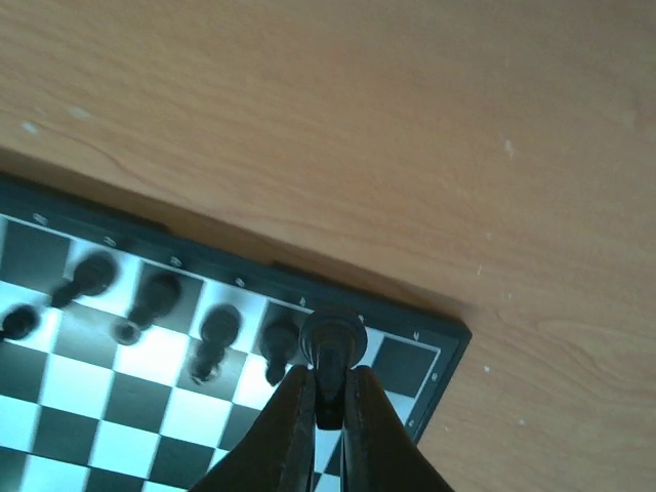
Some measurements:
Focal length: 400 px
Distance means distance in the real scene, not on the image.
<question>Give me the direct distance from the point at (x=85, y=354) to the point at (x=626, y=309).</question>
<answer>about 300 mm</answer>
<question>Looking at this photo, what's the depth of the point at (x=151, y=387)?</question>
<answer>about 209 mm</answer>
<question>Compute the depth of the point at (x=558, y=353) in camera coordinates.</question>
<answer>about 238 mm</answer>
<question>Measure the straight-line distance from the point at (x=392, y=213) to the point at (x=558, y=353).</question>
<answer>about 136 mm</answer>
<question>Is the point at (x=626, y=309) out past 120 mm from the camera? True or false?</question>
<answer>true</answer>
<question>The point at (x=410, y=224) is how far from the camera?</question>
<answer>about 211 mm</answer>
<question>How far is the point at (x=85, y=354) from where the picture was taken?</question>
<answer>about 201 mm</answer>
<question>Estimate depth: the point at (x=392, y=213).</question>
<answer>about 209 mm</answer>
